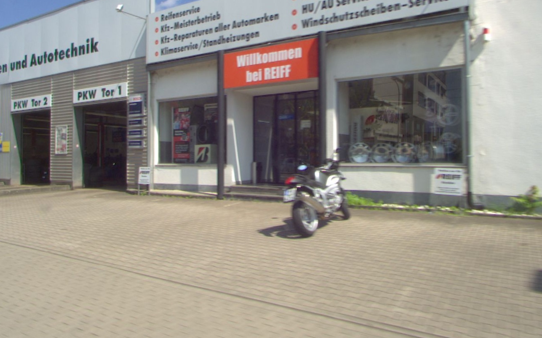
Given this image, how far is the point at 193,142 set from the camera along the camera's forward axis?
1363 cm

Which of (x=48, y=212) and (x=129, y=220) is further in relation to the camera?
(x=48, y=212)

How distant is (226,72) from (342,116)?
3.31 metres

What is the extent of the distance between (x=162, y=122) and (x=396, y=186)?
773 cm

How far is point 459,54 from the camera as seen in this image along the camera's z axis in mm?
8570

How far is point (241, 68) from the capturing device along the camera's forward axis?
10.8 meters

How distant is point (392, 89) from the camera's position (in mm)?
13847

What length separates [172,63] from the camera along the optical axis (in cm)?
1218

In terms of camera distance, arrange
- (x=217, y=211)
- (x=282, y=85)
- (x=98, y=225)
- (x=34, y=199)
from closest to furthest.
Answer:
1. (x=98, y=225)
2. (x=217, y=211)
3. (x=282, y=85)
4. (x=34, y=199)

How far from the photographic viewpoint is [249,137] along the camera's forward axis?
12.2 meters

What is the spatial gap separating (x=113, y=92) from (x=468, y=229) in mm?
11673

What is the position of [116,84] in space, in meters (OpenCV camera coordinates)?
(-5.33, -2.81, 13.85)

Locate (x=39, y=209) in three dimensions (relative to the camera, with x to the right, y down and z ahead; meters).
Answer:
(-5.58, 0.93, 9.78)

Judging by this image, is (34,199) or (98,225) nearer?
(98,225)

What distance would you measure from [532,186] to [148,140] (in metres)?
9.97

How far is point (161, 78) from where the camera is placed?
507 inches

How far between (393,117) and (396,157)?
728 cm

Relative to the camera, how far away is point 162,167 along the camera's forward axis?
12912mm

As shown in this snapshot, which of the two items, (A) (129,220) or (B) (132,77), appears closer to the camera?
(A) (129,220)

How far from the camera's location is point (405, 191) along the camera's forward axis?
9214mm

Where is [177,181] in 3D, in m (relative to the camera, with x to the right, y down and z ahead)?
(-2.86, 0.37, 12.58)

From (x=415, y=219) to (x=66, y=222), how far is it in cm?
674

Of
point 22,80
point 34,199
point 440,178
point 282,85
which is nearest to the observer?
point 440,178
